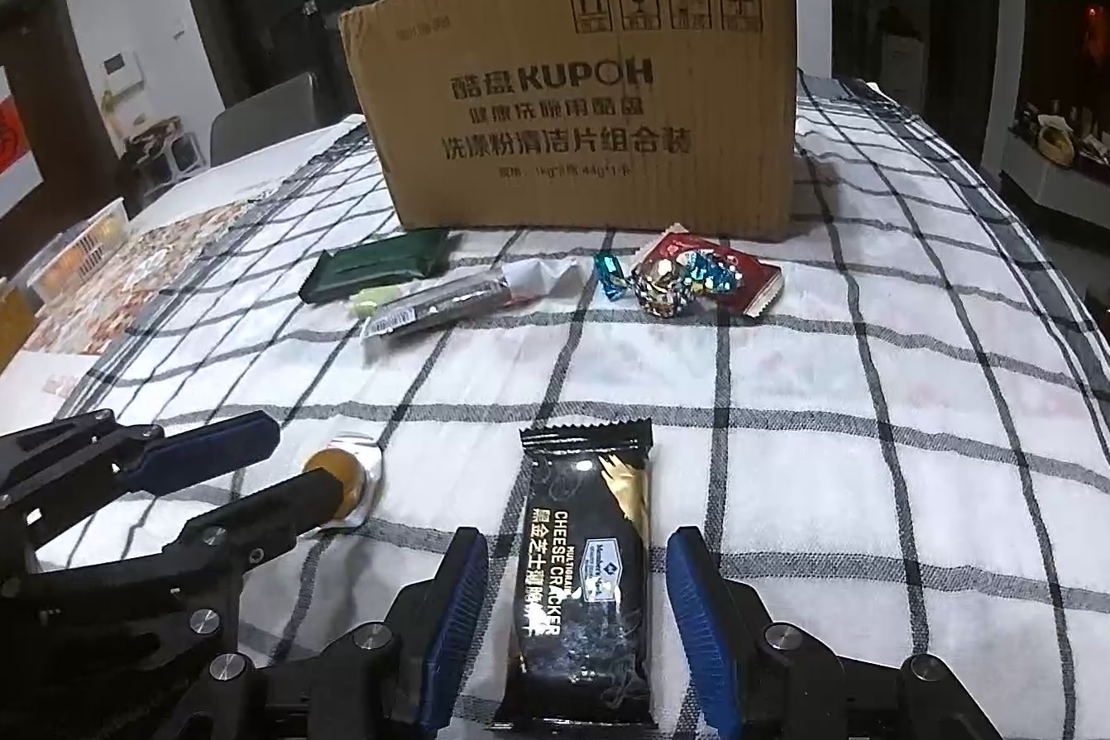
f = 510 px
Query: in the photo, does the black cracker packet @ (580, 589) have to go down or up to get to the cardboard box @ (603, 84)?
Result: up
Query: Does the cardboard box @ (603, 84) lie farther from the camera than the black cracker packet @ (580, 589), or closer to it?
Result: farther
Query: Is the black cracker packet @ (580, 589) too wide to fit between the fingers when they open to 3 inches?
Result: nope
